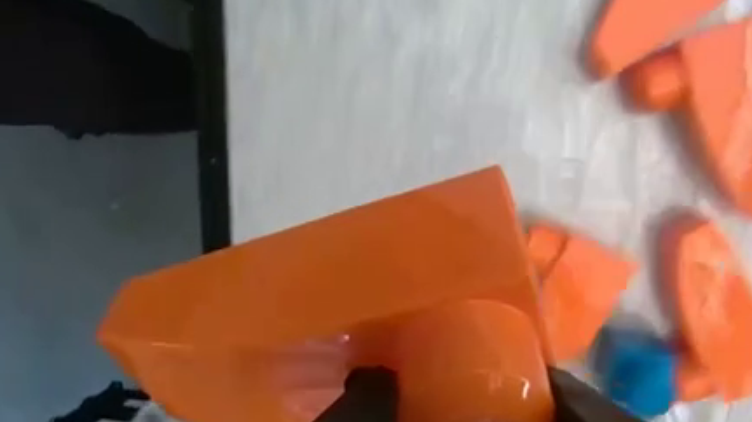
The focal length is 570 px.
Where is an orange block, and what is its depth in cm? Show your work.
Position in the image: (714, 77)
Endpoints: (693, 35), (749, 215)
Span in pixels = sqrt((749 - 693)^2 + (215 - 35)^2) = 189 px
Real span ≈ 9.1 cm
Depth = focal length * real span / span in pixels = 570 * 9.1 / 189 = 27.4 cm
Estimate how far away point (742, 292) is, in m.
0.288
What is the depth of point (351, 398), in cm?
8.5
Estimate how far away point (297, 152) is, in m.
0.333
